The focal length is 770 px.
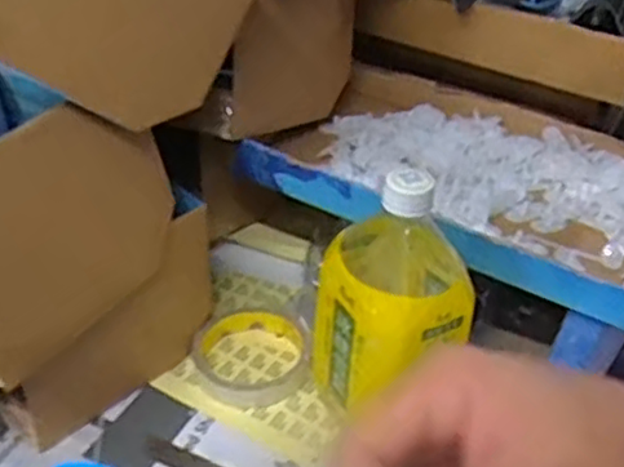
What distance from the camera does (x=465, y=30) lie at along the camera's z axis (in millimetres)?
647

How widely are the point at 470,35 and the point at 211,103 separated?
0.234m

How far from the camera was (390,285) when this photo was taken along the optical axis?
0.544 meters

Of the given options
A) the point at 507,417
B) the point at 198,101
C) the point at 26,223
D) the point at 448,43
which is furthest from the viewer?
the point at 448,43

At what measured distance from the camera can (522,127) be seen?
66.9 cm

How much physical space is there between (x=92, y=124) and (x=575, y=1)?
419 mm

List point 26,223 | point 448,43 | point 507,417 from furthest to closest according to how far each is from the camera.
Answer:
1. point 448,43
2. point 26,223
3. point 507,417

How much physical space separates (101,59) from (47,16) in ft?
0.135

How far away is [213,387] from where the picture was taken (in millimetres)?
579

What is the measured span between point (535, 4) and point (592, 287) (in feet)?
0.861

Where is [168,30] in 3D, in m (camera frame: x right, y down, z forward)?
(-0.086, -0.122, 0.469)

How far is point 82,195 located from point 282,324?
220mm

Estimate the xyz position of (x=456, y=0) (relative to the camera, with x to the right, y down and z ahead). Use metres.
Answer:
(0.119, -0.192, 0.632)

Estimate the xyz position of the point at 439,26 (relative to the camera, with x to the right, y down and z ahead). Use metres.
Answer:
(0.110, -0.178, 0.659)

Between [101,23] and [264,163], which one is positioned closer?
[101,23]

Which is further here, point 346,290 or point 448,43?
point 448,43

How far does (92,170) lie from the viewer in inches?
18.09

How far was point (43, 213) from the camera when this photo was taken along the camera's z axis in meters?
0.443

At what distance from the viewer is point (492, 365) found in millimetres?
230

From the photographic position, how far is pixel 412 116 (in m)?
0.671

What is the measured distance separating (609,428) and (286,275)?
0.470m

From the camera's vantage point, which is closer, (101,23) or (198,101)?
(101,23)

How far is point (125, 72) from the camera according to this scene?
0.459m
